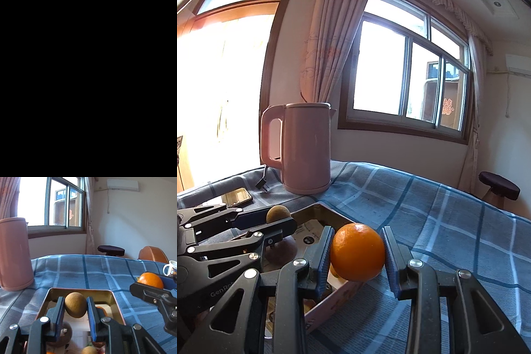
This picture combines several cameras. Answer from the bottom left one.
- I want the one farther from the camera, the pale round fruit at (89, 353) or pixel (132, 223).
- pixel (132, 223)
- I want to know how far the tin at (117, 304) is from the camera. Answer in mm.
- 189 millimeters
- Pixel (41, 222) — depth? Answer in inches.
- 49.6 inches
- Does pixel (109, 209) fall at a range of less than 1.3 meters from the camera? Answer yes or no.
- no
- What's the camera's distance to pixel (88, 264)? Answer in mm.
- 429 millimeters
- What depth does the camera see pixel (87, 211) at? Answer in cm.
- 221.1 centimeters
